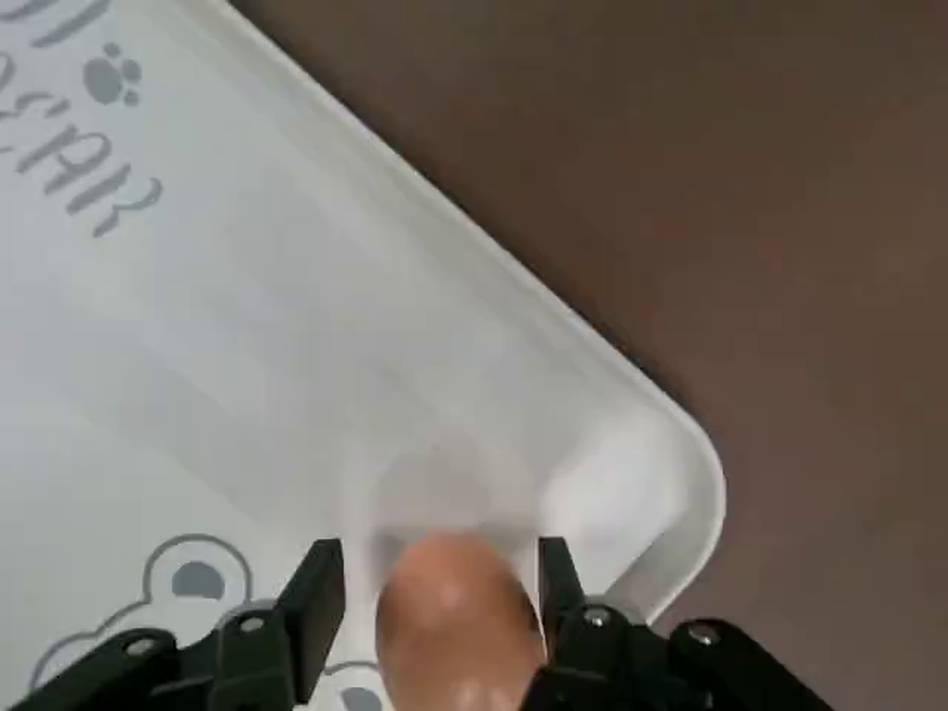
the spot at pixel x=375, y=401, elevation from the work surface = 0.0 centimeters
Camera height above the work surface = 16.7 centimeters
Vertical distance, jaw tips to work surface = 1.7 centimeters
